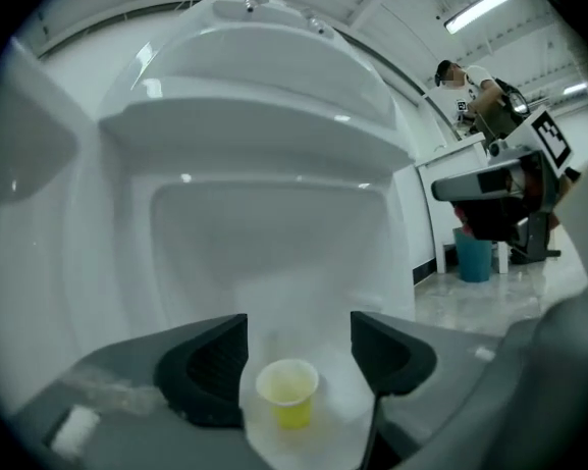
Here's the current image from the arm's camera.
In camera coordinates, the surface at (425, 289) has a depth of 65.1 cm.
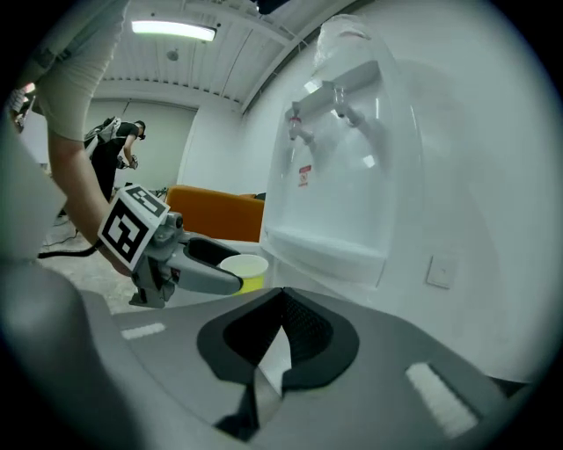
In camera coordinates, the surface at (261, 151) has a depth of 143.8 cm.
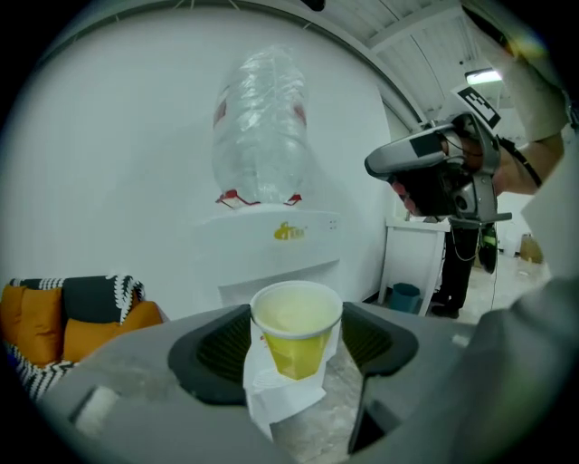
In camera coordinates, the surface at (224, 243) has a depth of 17.4 cm.
